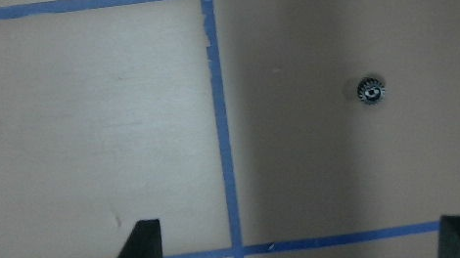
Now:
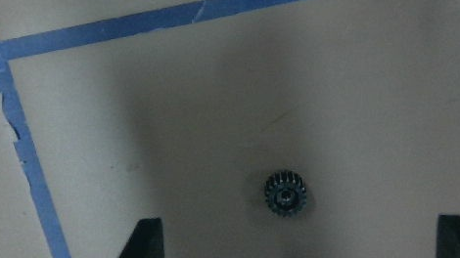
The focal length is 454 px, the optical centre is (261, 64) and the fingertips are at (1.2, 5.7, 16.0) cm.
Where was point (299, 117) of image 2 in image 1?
[385, 45]
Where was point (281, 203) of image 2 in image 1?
[368, 97]
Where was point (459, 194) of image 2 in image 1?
out of view
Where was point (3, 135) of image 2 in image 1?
[201, 41]
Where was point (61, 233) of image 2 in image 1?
[225, 108]
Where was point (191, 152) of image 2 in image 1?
[315, 61]
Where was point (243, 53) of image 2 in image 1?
[356, 1]
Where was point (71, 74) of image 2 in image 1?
[249, 6]
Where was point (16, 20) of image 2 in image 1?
out of view
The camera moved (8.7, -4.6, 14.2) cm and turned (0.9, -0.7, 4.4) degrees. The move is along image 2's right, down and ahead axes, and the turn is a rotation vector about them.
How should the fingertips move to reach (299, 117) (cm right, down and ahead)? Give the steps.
Match in image 1: (385, 45)
Lens distortion: small
Corrected for the turn = (385, 45) rotated by (-0.9, 0.7, -4.4) degrees = (389, 42)
Parallax in x = 389 − 299 = 90 px
Pixels from centre = 389 − 261 = 128 px
Depth = (focal length × move right − pixels from centre × move ahead) / parallax = (454 × 8.7 − 128 × 14.2) / 90 = (3949.8 − 1817.6) / 90 = 2132.2 / 90 = 23.7 cm
Right of the camera = (x − centre x) × depth / focal length = (299 − 261) × 23.7 / 454 = 2.0 cm
Down from the camera = (y − centre y) × depth / focal length = (117 − 64) × 23.7 / 454 = 2.8 cm
From the fingertips = (right, down, depth) − fingertips = (2.0, 2.8, 23.7) − (1.2, 5.7, 16.0) = (0.8, -2.9, 7.7) cm
If I closed now, would that point be between the fingertips? no
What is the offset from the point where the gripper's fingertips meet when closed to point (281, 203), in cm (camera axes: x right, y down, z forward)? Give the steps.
Match in image 1: (368, 97)
Lens distortion: small
Corrected for the turn = (368, 97) rotated by (-0.9, 0.7, -4.4) degrees = (376, 96)
Parallax in y = 96 − 203 = -107 px
Pixels from centre = 96 − 64 = 32 px
Depth = (focal length × move down − pixels from centre × move ahead) / parallax = (454 × (-4.6) − 32 × 14.2) / (-107) = (-2088.4 − 454.4) / (-107) = -2542.8 / (-107) = 23.8 cm
Right of the camera = (x − centre x) × depth / focal length = (281 − 261) × 23.8 / 454 = 1.0 cm
Down from the camera = (y − centre y) × depth / focal length = (203 − 64) × 23.8 / 454 = 7.3 cm
From the fingertips = (right, down, depth) − fingertips = (1.0, 7.3, 23.8) − (1.2, 5.7, 16.0) = (-0.2, 1.6, 7.8) cm
If I closed now, would that point be between the fingertips? no
